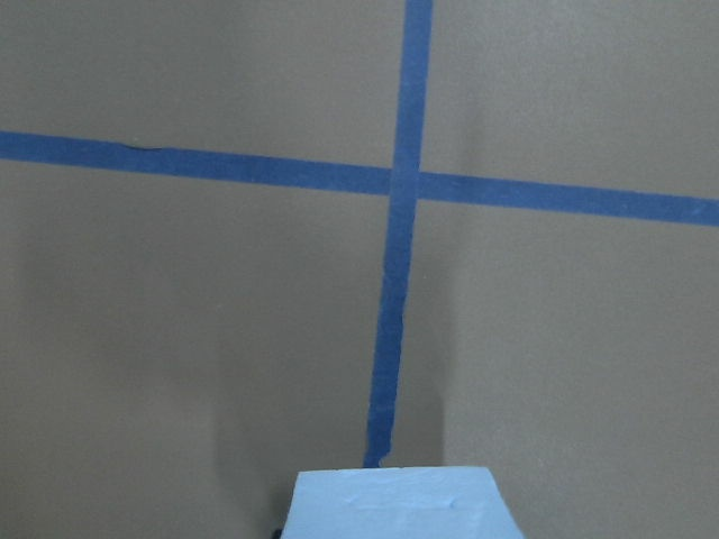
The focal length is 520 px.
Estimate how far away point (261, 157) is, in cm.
18.6
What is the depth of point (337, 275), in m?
0.19
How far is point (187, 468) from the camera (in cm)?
19.2
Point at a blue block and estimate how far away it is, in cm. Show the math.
Position in the image: (453, 502)
Edges: (292, 503), (503, 503)
Apparent span = 503 − 292 = 211 px
Real span ≈ 5.6 cm
Distance = focal length × real span ÷ apparent span = 520 × 5.6 ÷ 211 = 13.8 cm
